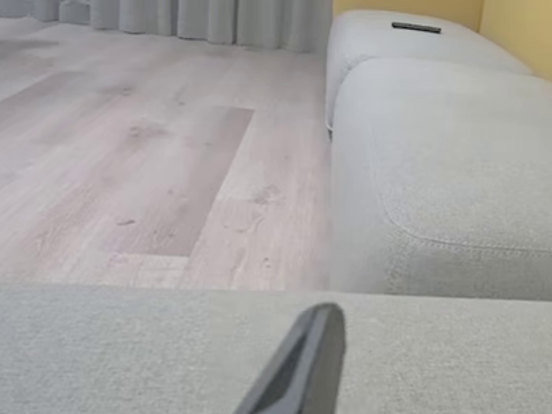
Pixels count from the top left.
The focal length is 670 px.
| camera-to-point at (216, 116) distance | 2.36 metres |
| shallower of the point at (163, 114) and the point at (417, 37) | the point at (417, 37) |
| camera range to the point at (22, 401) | 0.36 metres |
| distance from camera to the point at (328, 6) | 3.73 metres |
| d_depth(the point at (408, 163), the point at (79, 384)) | 0.47 metres |
